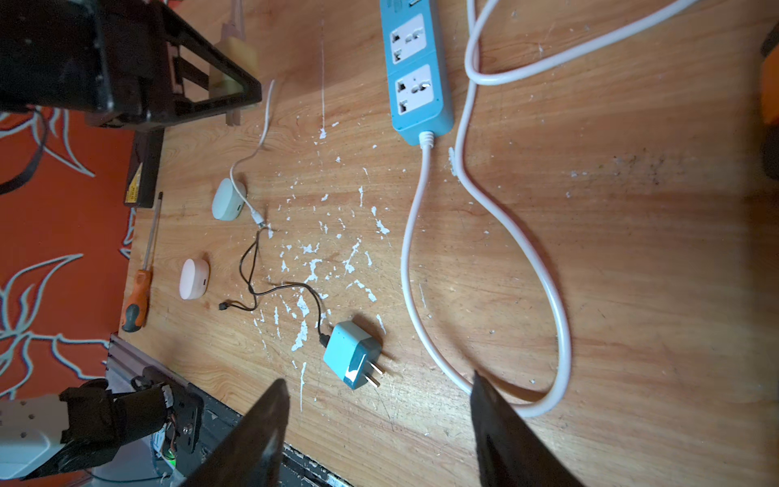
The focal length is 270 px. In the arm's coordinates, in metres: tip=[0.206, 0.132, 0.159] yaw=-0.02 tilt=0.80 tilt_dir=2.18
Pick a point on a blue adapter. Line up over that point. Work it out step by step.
Blue adapter: at (355, 353)
Going straight down, the gripper lands at: (477, 331)
Error right in the picture ≈ -0.103 m
Error up in the picture ≈ -0.024 m
Picture right, in the arm's axes = (cos(yaw), sin(yaw)) = (cos(-0.02), sin(-0.02)) = (1.000, -0.020)
Picture up, in the arm's axes = (-sin(yaw), cos(yaw)) = (0.020, 1.000)
Move = error right · picture right + error up · picture up = -0.103 · (1.000, -0.020) + (-0.024) · (0.020, 1.000) = (-0.103, -0.022) m
Goal = tip + move = (0.206, 0.132) + (-0.103, -0.022) = (0.103, 0.110) m
Length of the move = √((-0.103)² + (-0.022)²) = 0.105 m
Lined up already (within 0.02 m)? 0.105 ≥ 0.02, so no
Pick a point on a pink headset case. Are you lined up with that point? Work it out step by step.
Pink headset case: at (194, 279)
Going straight down, the gripper lands at: (477, 331)
Error right in the picture ≈ -0.412 m
Error up in the picture ≈ 0.038 m
Picture right, in the arm's axes = (cos(yaw), sin(yaw)) = (cos(-0.02), sin(-0.02)) = (1.000, -0.020)
Picture up, in the arm's axes = (-sin(yaw), cos(yaw)) = (0.020, 1.000)
Move = error right · picture right + error up · picture up = -0.412 · (1.000, -0.020) + 0.038 · (0.020, 1.000) = (-0.411, 0.046) m
Goal = tip + move = (0.206, 0.132) + (-0.411, 0.046) = (-0.205, 0.178) m
Length of the move = √((-0.411)² + 0.046²) = 0.414 m
Lined up (within 0.02 m)? 0.414 ≥ 0.02, so no
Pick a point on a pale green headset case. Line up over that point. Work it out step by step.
Pale green headset case: at (228, 200)
Going straight down, the gripper lands at: (477, 331)
Error right in the picture ≈ -0.333 m
Error up in the picture ≈ 0.141 m
Picture right, in the arm's axes = (cos(yaw), sin(yaw)) = (cos(-0.02), sin(-0.02)) = (1.000, -0.020)
Picture up, in the arm's axes = (-sin(yaw), cos(yaw)) = (0.020, 1.000)
Move = error right · picture right + error up · picture up = -0.333 · (1.000, -0.020) + 0.141 · (0.020, 1.000) = (-0.330, 0.148) m
Goal = tip + move = (0.206, 0.132) + (-0.330, 0.148) = (-0.124, 0.280) m
Length of the move = √((-0.330)² + 0.148²) = 0.362 m
Lined up already (within 0.02 m)? 0.362 ≥ 0.02, so no
